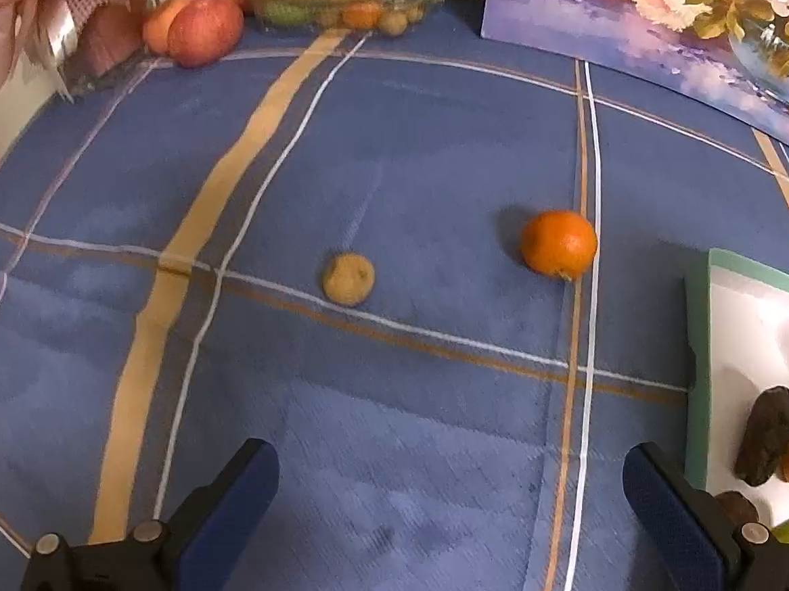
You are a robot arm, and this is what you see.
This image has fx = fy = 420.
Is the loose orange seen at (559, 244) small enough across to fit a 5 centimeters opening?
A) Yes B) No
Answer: A
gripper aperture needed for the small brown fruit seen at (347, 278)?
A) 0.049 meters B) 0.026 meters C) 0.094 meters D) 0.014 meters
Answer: B
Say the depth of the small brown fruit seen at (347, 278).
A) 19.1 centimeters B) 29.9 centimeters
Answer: A
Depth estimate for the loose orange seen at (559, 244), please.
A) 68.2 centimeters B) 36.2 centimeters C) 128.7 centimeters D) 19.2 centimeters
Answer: D
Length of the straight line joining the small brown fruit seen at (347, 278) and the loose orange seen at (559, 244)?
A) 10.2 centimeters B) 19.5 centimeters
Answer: A
